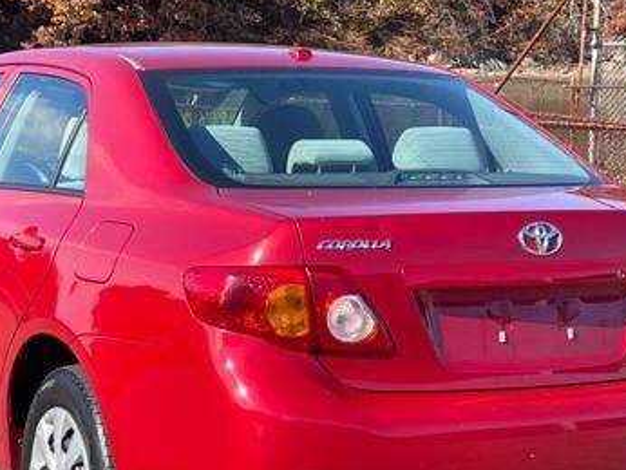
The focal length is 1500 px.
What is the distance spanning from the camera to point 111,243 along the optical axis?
4.16 metres

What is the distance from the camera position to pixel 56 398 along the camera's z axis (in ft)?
14.1

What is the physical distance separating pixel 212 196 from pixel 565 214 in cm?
95

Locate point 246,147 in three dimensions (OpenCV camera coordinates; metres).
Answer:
(-0.20, -0.26, 4.47)

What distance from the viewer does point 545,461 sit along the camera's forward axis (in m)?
3.86

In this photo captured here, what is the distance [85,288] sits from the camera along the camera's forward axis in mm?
4182

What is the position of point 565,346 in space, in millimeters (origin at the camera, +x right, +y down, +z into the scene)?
(666, 294, 3976)

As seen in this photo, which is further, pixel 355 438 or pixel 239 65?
pixel 239 65

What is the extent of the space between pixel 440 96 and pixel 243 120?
83 centimetres

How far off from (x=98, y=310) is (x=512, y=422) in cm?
117

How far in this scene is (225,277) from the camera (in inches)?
148

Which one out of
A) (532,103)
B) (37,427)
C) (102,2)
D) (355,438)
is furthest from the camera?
(102,2)

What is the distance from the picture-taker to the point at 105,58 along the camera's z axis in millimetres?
4827

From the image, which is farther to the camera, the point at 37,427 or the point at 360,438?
the point at 37,427

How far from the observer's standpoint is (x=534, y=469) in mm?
3848

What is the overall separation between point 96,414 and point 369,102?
1511 millimetres

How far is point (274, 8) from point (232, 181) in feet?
207

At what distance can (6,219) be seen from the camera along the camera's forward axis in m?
4.72

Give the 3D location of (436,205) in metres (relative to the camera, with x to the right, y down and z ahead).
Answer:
(0.33, -0.08, 4.02)

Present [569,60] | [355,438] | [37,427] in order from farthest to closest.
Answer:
[569,60]
[37,427]
[355,438]

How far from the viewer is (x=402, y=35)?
69603mm

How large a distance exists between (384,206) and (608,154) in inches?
464

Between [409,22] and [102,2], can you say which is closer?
[102,2]
